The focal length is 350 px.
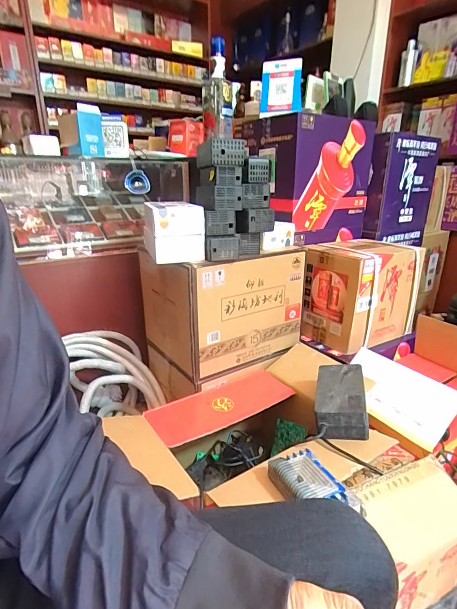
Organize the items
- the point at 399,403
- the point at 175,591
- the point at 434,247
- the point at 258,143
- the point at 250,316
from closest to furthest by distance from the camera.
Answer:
the point at 175,591 → the point at 399,403 → the point at 250,316 → the point at 258,143 → the point at 434,247

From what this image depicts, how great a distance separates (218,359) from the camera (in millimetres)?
934

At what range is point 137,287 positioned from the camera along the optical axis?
1146 millimetres

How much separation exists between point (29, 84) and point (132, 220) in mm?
1200

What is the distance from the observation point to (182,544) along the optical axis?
0.855 ft

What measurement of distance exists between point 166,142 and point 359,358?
3.273 feet

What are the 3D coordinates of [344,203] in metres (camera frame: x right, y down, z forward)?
(0.387, -0.336, 1.167)

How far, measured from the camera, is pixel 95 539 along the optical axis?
0.257m

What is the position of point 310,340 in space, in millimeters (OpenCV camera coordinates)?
(261, 114, 1110)

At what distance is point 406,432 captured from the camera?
2.524 feet

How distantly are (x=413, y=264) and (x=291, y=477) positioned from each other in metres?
0.796

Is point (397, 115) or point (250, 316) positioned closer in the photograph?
point (250, 316)

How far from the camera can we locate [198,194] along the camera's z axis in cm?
92.8

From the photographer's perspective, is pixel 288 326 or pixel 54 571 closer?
pixel 54 571

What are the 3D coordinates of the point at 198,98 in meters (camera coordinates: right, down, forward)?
(-0.176, -1.195, 2.030)

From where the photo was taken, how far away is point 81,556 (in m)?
0.251

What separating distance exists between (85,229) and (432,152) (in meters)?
1.240

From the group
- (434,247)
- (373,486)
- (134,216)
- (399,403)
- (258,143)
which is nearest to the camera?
(373,486)

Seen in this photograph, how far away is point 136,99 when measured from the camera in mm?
2052

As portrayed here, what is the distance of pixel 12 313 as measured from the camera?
22.7cm

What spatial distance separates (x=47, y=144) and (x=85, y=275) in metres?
0.397

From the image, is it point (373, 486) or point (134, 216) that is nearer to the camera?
point (373, 486)

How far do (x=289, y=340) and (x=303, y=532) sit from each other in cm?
76.5
